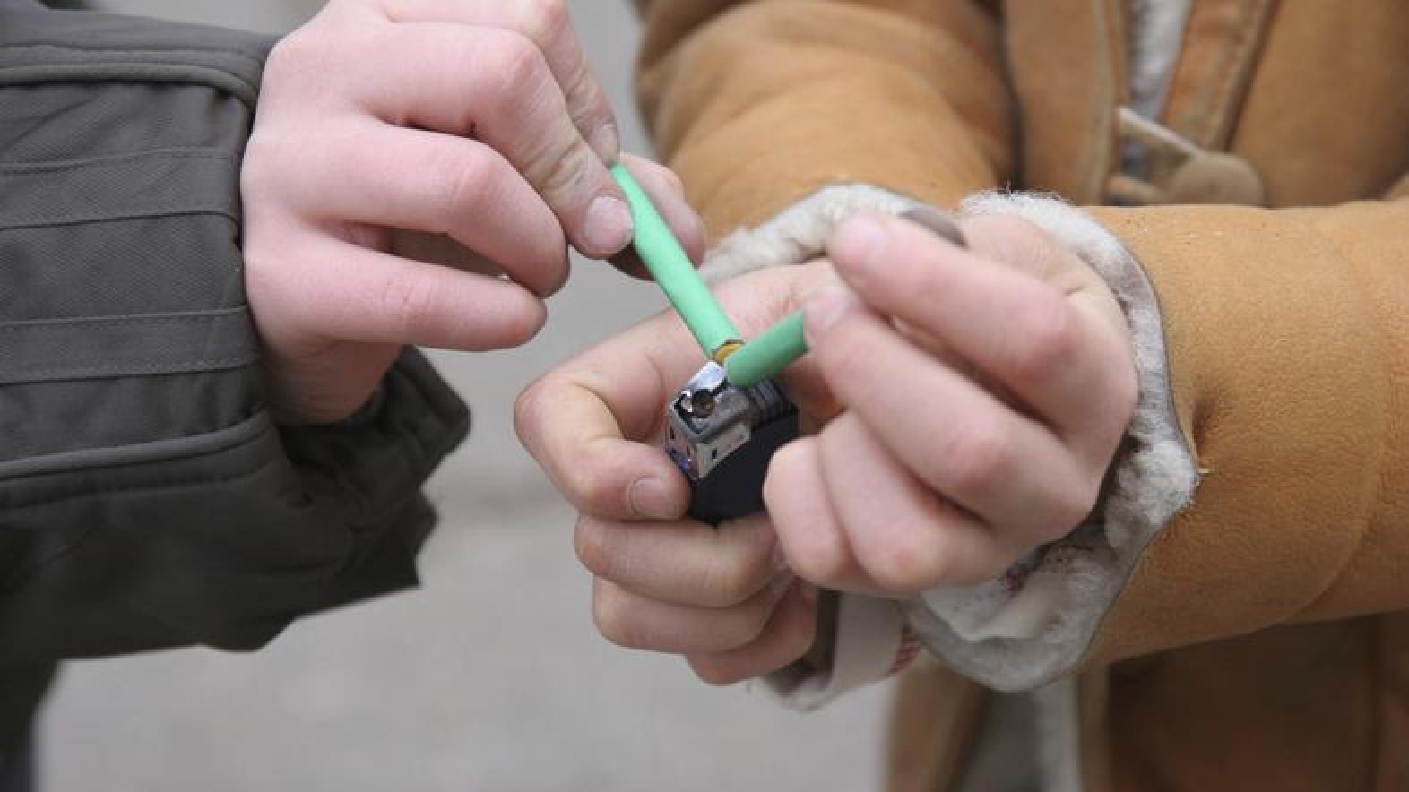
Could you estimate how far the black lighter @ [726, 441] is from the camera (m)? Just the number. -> 0.523
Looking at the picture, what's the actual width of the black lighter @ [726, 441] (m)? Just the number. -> 0.028
